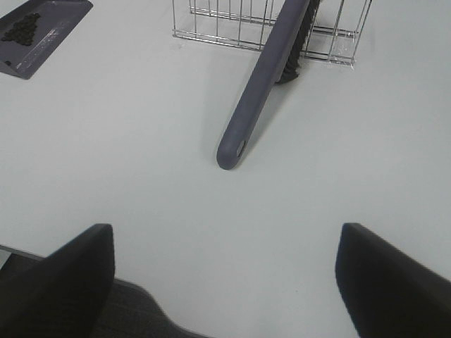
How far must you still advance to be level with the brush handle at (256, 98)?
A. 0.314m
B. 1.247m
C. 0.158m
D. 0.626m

A

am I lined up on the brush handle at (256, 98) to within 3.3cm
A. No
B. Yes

A

